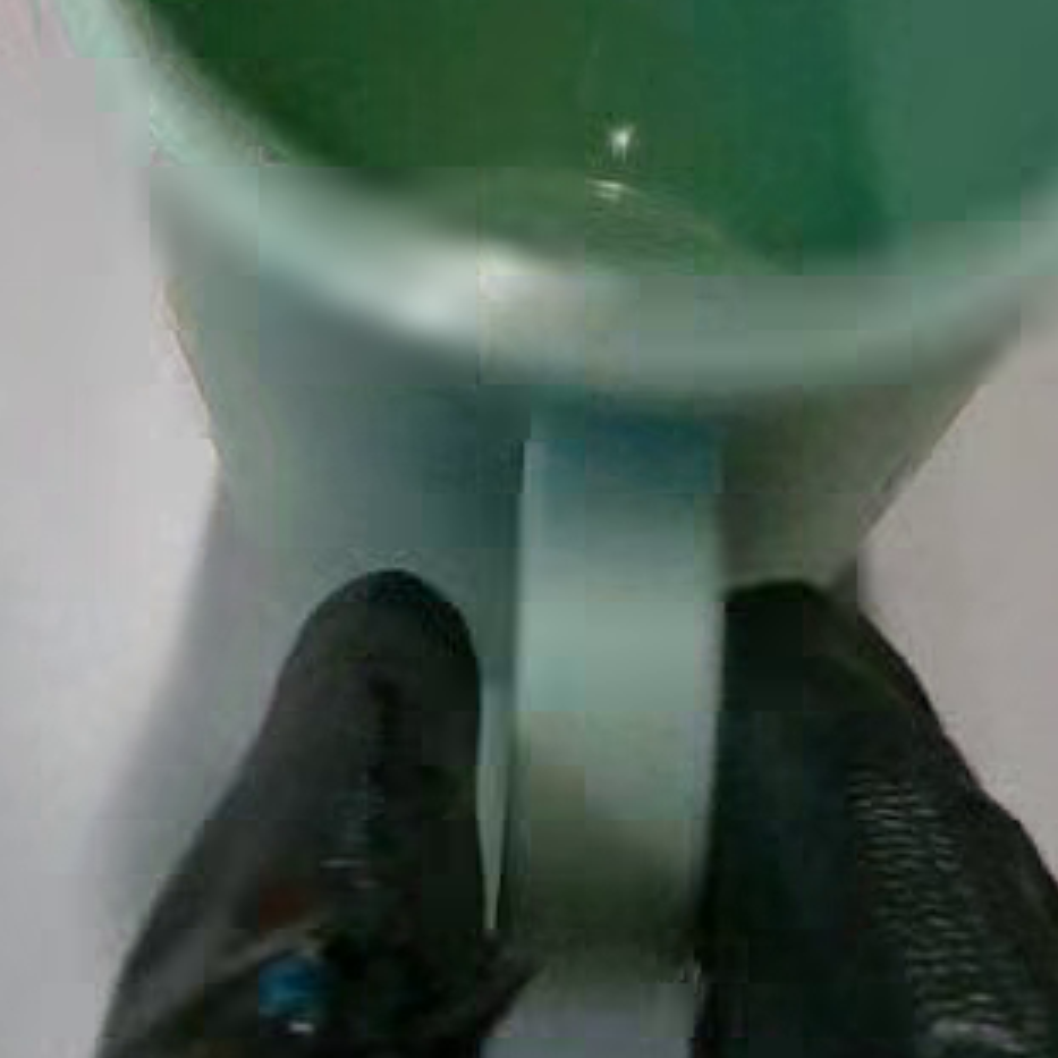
<question>If an editor dragged the two together until they overlapped, respecting occlusion by depth, which of the mug handle or the mint-green mug would get covered?</question>
<answer>the mint-green mug</answer>
<question>Suppose someone insists the mint-green mug is not closer to the camera than the mug handle. Are they wrong or right?</question>
<answer>right</answer>
